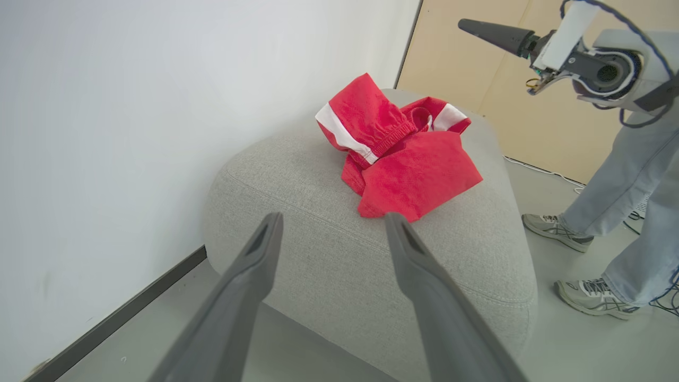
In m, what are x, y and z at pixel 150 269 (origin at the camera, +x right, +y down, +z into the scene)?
(-0.382, 0.174, 0.508)

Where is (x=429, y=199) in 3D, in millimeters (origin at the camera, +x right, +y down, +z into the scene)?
(120, 22, 344)

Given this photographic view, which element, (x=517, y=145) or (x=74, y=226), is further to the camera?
(x=517, y=145)

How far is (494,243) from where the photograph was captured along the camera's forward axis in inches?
14.14

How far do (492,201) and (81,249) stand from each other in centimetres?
65.7

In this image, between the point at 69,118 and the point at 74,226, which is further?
the point at 74,226

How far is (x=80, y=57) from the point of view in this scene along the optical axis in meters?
0.275

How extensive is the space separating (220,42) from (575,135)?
6.418ft

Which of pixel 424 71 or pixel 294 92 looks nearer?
pixel 294 92

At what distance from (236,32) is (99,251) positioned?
0.431 meters

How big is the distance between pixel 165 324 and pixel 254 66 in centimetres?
55.4

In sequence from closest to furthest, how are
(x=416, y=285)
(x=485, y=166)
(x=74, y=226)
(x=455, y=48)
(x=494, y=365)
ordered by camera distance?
(x=494, y=365) < (x=416, y=285) < (x=74, y=226) < (x=485, y=166) < (x=455, y=48)

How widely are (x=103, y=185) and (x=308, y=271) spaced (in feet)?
1.055

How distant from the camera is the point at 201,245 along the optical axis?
24.69 inches

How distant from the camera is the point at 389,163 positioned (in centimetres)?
36.0

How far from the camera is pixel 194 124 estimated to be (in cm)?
46.2

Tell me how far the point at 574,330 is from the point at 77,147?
3.798 feet

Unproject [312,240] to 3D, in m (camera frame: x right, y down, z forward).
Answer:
(-0.039, 0.081, 0.368)

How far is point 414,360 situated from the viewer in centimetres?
36.1

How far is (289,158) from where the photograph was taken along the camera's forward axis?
44.1 cm

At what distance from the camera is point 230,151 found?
57.7 centimetres

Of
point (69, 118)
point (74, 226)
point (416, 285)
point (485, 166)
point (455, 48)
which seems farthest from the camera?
point (455, 48)

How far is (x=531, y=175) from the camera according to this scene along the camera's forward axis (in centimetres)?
160.2
